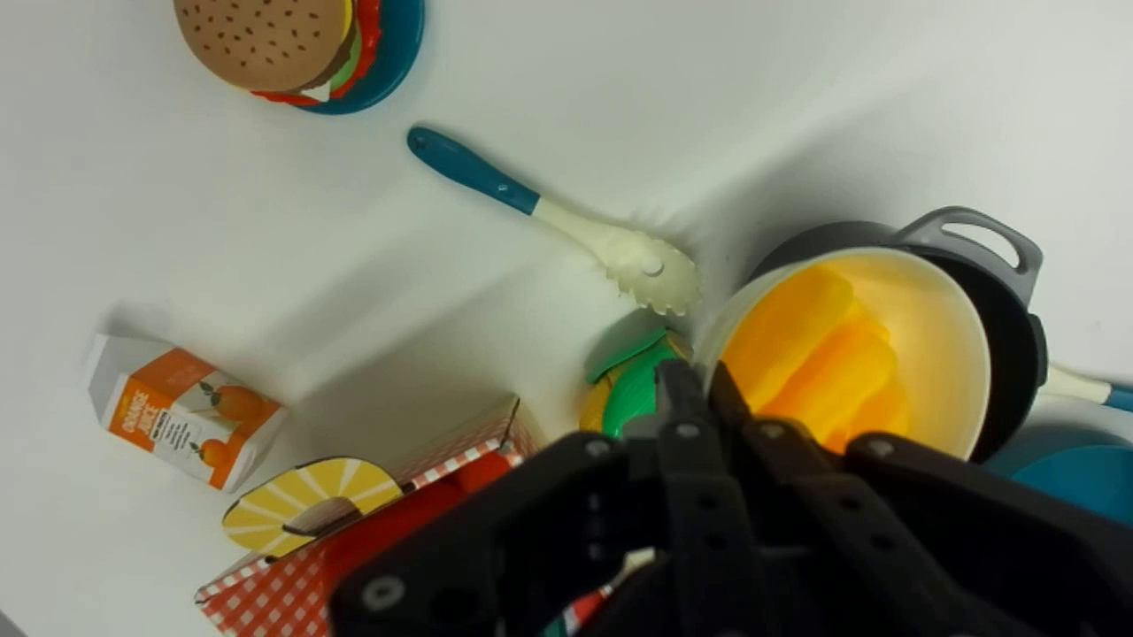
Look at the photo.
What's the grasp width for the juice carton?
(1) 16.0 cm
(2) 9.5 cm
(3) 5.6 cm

3

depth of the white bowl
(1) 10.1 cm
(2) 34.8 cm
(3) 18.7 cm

3

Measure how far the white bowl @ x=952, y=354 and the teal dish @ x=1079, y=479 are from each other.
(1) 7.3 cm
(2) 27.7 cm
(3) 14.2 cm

2

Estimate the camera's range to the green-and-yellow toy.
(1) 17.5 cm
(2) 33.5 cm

2

